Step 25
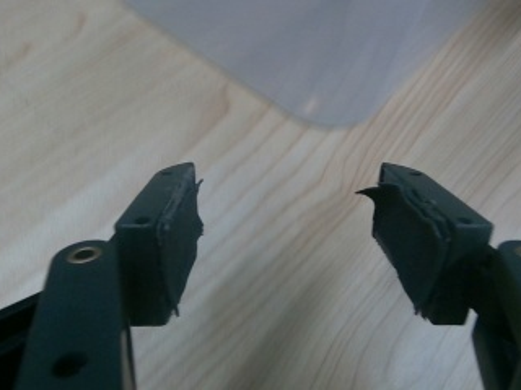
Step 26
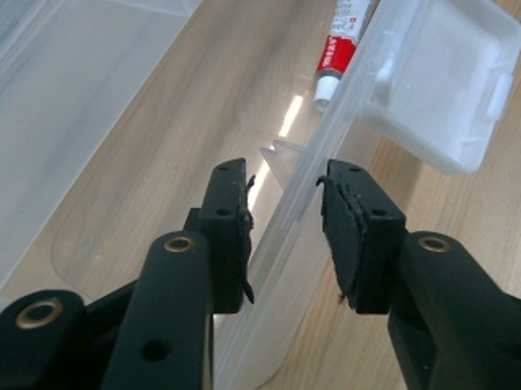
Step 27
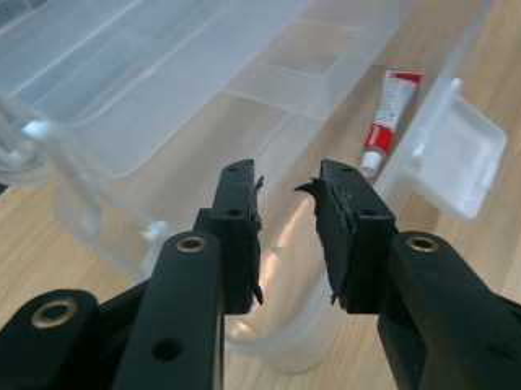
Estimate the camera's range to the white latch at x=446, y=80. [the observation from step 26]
Judging by eye, the white latch at x=446, y=80 is 136 millimeters from the camera.
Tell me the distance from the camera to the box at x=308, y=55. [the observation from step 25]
The camera sees the box at x=308, y=55 at a depth of 180 millimeters.
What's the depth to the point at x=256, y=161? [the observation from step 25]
Measured from the camera, the point at x=256, y=161 is 150 millimeters away.
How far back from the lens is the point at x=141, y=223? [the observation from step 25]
From the lens, the point at x=141, y=223 is about 75 millimeters away.
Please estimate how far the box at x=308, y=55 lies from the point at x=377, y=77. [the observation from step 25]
The distance separating the box at x=308, y=55 and the point at x=377, y=77 is roughly 36 millimeters.
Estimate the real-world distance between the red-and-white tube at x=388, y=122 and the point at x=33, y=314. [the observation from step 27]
The distance from the red-and-white tube at x=388, y=122 to the point at x=33, y=314 is 294 millimeters.
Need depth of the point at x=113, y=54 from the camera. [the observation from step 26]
The point at x=113, y=54 appears at a camera distance of 297 millimeters.
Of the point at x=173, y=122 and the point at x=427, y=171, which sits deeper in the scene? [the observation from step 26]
Of the pair the point at x=173, y=122 and the point at x=427, y=171, the one farther out is the point at x=173, y=122.
